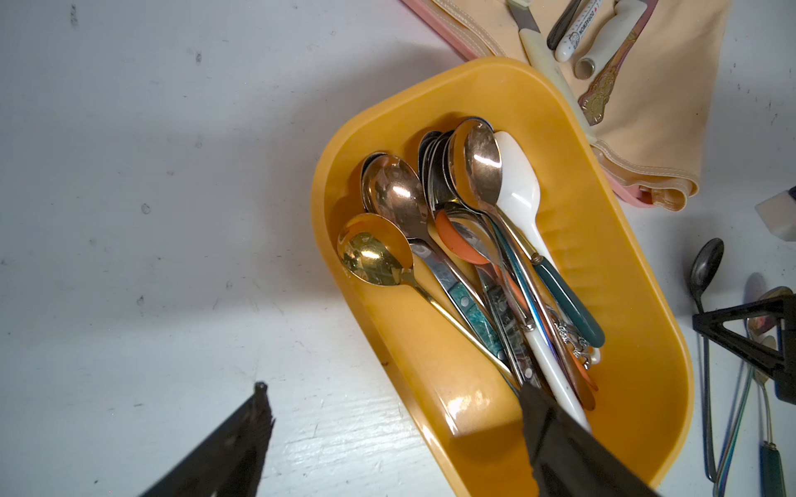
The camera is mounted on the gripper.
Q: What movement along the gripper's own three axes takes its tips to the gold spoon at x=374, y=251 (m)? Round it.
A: Go 0.01 metres left, 0.01 metres up and 0.08 metres forward.
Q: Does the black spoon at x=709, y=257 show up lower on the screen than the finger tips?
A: No.
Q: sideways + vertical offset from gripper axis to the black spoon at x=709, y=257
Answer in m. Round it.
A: The alignment correction needed for the black spoon at x=709, y=257 in the gripper's own frame is 0.31 metres right and 0.05 metres down.
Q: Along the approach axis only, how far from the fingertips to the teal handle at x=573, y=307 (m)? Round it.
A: Roughly 0.10 metres.
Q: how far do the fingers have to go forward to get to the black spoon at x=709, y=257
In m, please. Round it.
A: Approx. 0.18 metres.
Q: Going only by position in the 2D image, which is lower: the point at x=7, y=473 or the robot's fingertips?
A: The point at x=7, y=473 is lower in the 2D image.
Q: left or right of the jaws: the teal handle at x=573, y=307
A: The answer is right.
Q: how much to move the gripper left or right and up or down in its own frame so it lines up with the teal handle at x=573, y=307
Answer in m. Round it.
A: To line the gripper up with the teal handle at x=573, y=307 in its own frame, it should move 0.13 metres right and 0.04 metres down.
